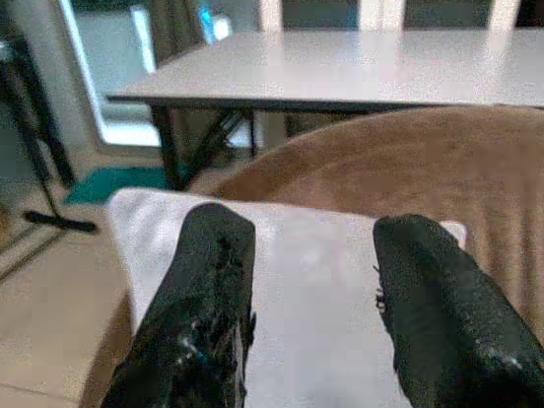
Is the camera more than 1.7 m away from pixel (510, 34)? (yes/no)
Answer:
no
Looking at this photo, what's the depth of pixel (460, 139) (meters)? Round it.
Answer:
About 0.49 m.
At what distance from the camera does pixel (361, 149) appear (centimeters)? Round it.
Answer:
That's 50 cm.
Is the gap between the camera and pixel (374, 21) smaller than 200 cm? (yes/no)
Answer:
yes
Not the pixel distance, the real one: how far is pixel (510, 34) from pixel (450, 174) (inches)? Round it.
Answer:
Looks like 31 in.
